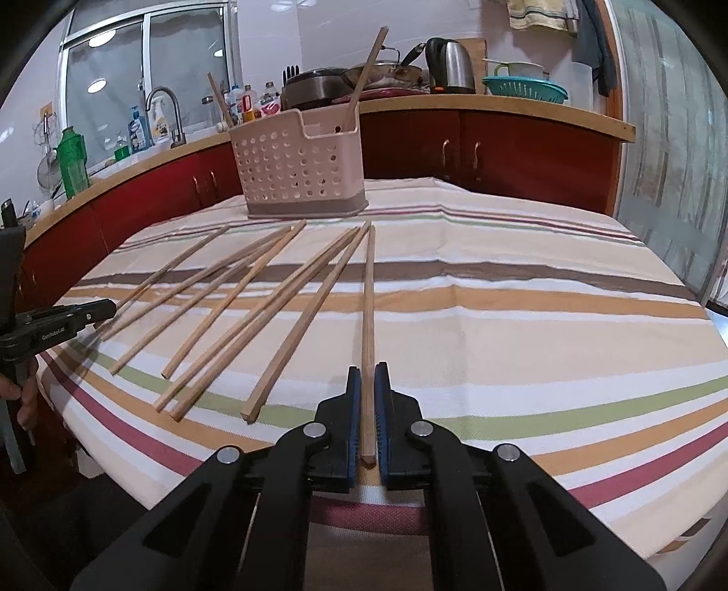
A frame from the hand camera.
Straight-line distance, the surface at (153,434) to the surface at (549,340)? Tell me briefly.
Roughly 24.3 cm.
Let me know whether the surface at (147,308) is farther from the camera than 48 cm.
No.
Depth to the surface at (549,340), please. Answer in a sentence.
It's about 14.4 cm away.
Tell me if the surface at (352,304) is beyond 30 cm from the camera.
No.
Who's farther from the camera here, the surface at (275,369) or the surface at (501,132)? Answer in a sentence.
It would be the surface at (501,132).
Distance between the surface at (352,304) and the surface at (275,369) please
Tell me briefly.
Looks like 7.0 cm.
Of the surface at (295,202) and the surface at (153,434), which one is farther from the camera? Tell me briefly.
the surface at (295,202)
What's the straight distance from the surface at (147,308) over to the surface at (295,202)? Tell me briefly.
About 22.7 cm apart.
